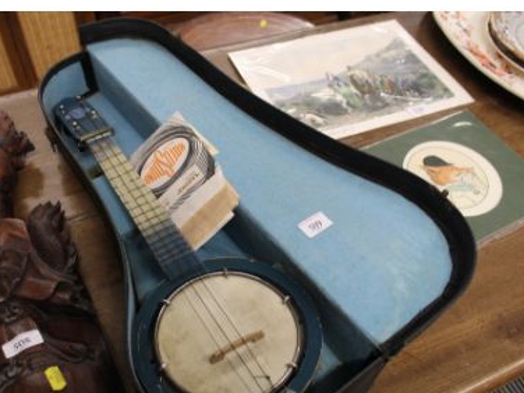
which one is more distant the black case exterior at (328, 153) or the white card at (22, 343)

The black case exterior.

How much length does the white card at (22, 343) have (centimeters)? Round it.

5 centimetres.

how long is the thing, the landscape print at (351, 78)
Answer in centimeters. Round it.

39 centimetres.

